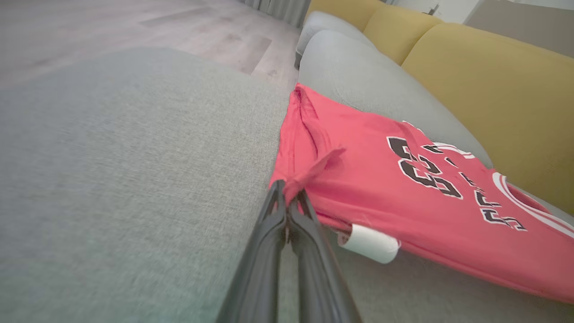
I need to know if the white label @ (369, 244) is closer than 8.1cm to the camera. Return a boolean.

False

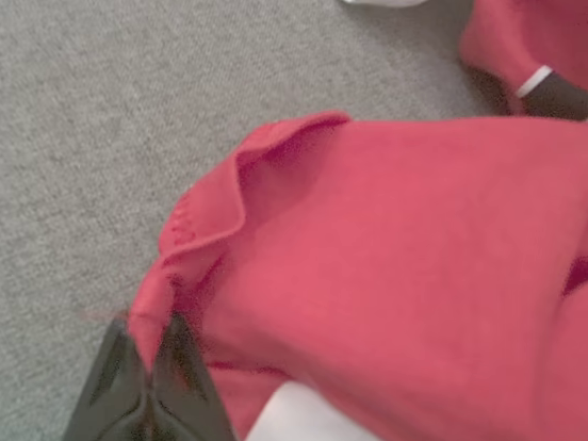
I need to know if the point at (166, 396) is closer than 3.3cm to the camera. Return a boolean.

False

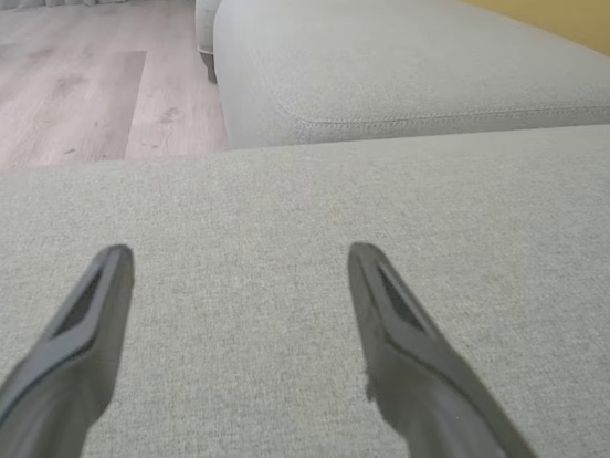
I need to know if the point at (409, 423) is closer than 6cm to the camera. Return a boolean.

False

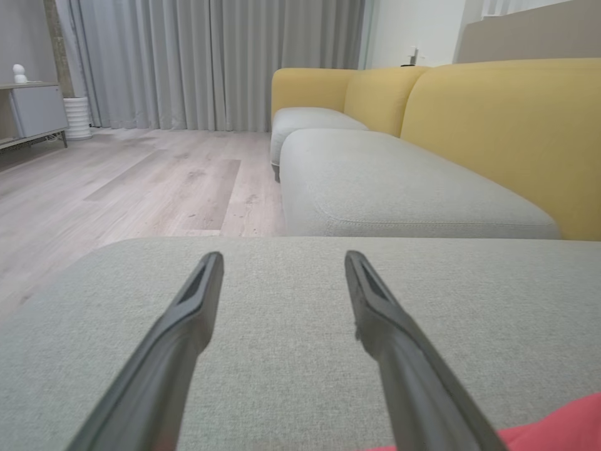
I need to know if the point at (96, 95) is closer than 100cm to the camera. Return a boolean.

False

